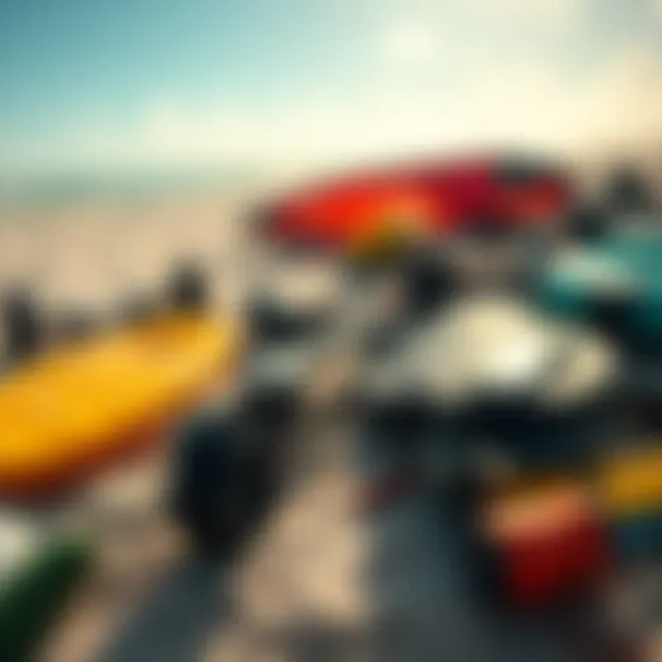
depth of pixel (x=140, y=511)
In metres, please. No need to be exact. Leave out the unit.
3.65

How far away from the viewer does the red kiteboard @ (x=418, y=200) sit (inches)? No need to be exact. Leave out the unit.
190

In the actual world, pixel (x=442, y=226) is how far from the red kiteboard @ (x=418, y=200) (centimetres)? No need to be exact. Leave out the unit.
13

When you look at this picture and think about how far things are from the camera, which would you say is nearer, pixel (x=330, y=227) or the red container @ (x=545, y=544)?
red container @ (x=545, y=544)

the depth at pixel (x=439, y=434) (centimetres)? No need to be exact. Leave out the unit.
385

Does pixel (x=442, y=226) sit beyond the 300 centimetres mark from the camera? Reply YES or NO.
YES

